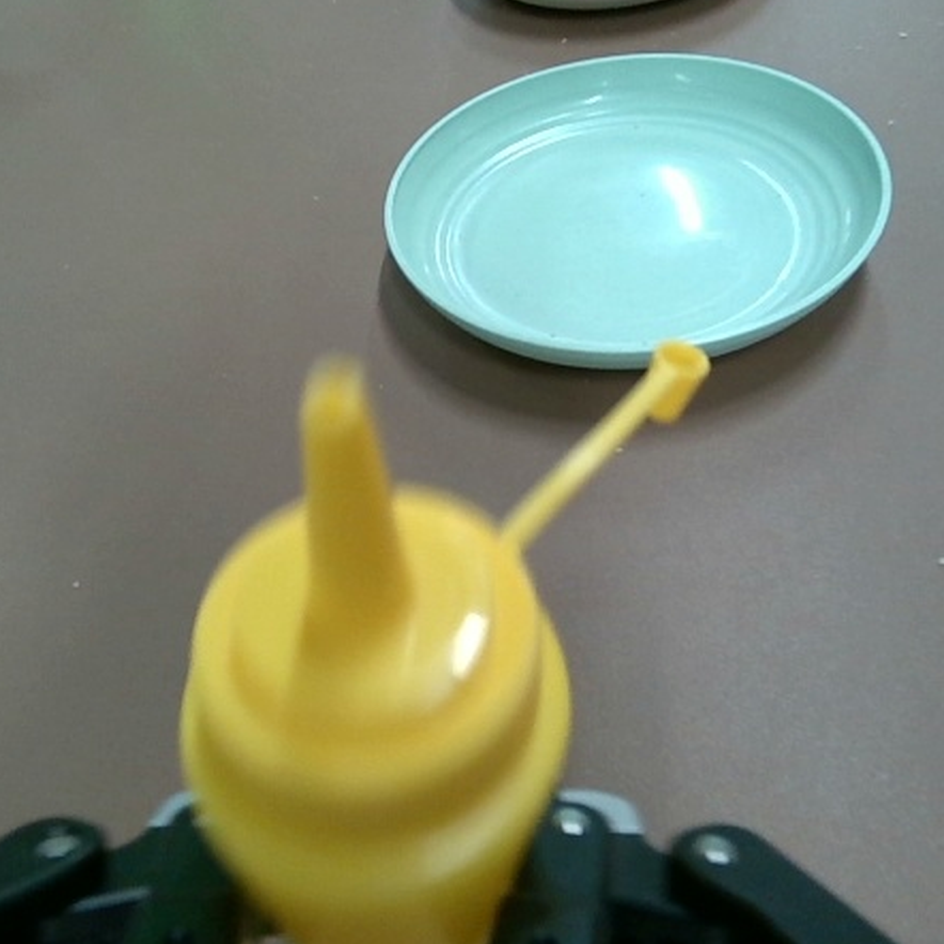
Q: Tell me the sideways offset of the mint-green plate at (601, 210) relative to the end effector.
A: Taken left-right from the claw, the mint-green plate is located 0.069 metres right.
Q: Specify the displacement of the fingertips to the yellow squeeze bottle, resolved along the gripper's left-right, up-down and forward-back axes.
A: From the current fingertip position, the yellow squeeze bottle is reached by moving 0.003 metres left, 0.030 metres up and 0.046 metres back.
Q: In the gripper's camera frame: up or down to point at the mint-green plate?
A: As shown by the wrist cam, the gripper reaches the mint-green plate in aim by moving up.
